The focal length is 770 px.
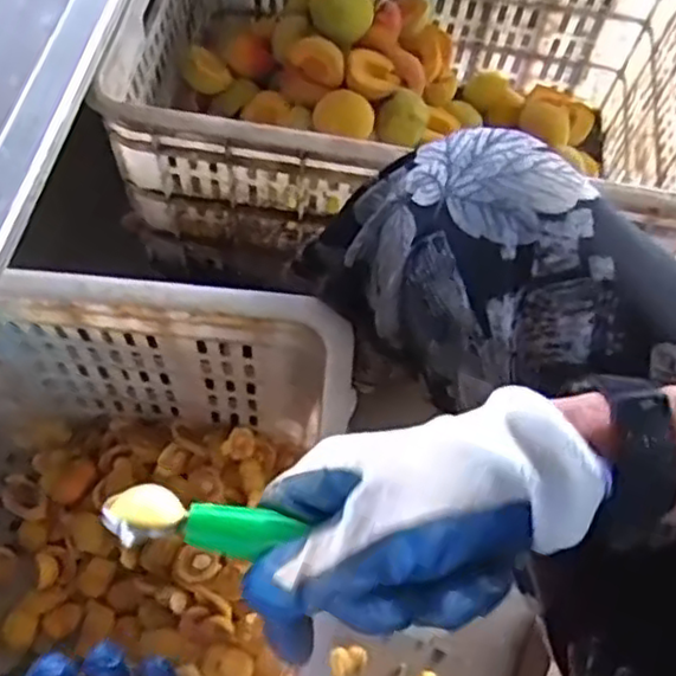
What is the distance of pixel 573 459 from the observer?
286mm

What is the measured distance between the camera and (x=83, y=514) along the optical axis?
0.683 metres

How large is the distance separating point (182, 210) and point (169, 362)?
0.173m

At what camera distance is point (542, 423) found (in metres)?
0.289

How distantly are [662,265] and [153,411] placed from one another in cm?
46.5

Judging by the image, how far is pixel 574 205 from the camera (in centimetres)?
36.9

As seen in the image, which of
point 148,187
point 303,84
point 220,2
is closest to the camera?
point 148,187

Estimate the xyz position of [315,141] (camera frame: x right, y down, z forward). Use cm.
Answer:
(-1.7, -15.0, 57.1)

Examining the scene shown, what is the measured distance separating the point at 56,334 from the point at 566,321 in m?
0.380

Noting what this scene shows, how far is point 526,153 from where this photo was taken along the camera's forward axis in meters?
0.374

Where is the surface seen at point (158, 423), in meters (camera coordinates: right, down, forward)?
(-0.165, 0.076, 0.712)

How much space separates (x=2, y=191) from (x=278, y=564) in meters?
0.203

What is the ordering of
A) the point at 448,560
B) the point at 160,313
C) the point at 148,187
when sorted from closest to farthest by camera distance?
the point at 448,560 < the point at 160,313 < the point at 148,187

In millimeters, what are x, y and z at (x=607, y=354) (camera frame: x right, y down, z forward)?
(126, 7, 367)

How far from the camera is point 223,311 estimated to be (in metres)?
0.514

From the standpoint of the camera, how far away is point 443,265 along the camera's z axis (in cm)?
38.0

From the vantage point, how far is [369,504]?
280mm

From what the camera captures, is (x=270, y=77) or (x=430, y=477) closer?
(x=430, y=477)

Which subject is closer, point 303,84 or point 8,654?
point 8,654

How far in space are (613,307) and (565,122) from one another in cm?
56.4

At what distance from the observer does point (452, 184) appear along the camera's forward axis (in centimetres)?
37.2

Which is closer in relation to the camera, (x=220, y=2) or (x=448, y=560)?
(x=448, y=560)

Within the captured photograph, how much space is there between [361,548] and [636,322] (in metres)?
0.178
